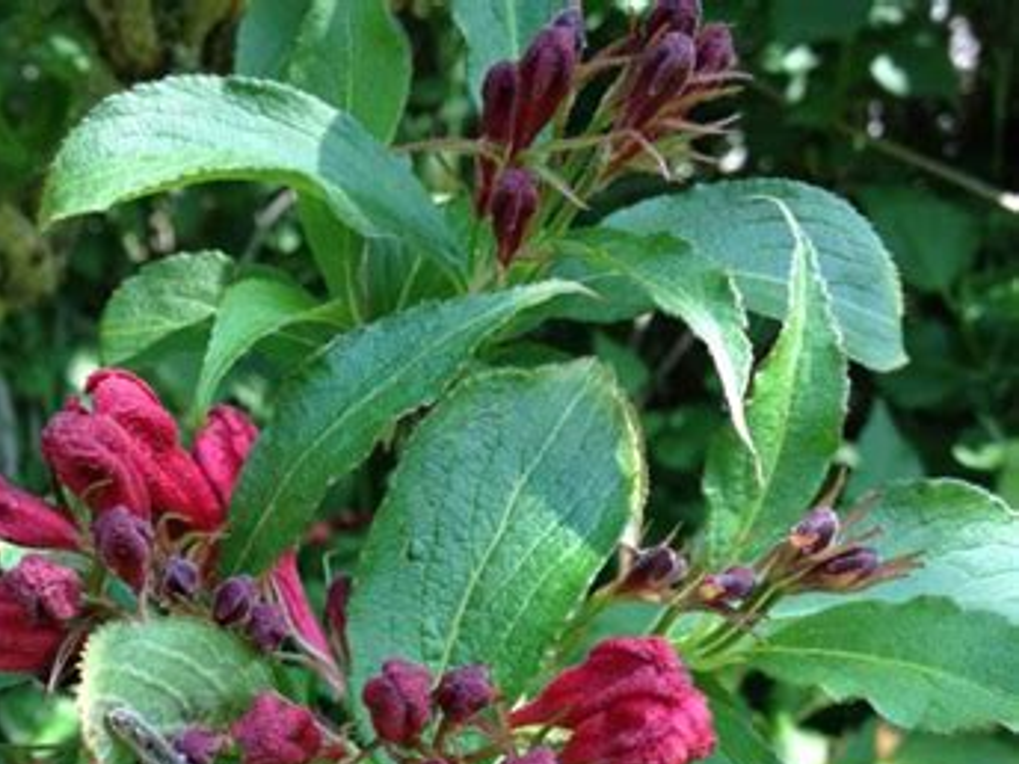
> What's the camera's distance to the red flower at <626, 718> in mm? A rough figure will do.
405 mm
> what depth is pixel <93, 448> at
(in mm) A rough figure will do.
418 mm
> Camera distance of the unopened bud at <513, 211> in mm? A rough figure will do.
449 mm
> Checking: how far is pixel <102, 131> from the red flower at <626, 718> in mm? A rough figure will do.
107 mm
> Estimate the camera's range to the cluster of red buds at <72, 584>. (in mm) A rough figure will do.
415 mm
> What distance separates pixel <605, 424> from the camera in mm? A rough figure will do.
432 mm
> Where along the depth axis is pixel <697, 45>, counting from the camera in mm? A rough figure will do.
447 mm
